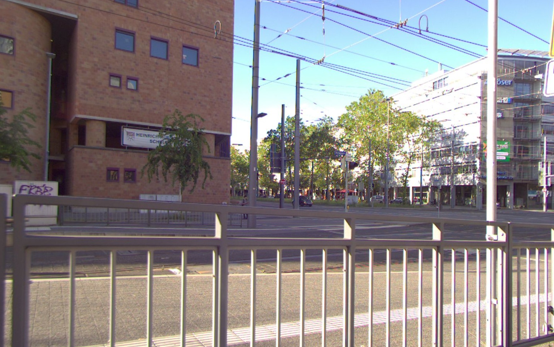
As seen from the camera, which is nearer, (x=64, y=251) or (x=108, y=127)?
(x=64, y=251)

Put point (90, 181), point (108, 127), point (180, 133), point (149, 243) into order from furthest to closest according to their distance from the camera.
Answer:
point (108, 127) > point (90, 181) > point (180, 133) > point (149, 243)

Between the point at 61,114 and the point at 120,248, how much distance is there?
86.5ft

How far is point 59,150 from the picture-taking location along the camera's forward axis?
113ft

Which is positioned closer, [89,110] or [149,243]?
[149,243]

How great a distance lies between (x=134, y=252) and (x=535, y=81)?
779 centimetres

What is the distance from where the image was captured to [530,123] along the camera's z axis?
66.4 m

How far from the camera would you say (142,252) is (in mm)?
8521

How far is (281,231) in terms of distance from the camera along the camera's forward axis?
1363 cm

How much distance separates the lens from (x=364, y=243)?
10707mm

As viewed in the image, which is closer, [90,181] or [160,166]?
[90,181]

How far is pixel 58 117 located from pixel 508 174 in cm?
6525

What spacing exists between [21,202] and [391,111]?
58.9m

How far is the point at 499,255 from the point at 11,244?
38.2 feet

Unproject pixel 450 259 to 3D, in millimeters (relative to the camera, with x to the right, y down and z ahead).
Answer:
(3737, 1784, 8188)

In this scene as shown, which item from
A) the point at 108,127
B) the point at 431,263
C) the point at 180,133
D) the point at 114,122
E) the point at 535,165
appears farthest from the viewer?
the point at 535,165

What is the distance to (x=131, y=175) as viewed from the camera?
2878 cm

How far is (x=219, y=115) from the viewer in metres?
32.9

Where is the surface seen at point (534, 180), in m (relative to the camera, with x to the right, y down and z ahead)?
(42.95, 1.11, 63.91)

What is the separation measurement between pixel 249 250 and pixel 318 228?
20.5 feet

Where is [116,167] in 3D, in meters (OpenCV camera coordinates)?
(-11.81, -0.40, 28.01)

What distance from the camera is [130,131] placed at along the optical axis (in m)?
28.8

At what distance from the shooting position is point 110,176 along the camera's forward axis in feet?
91.2
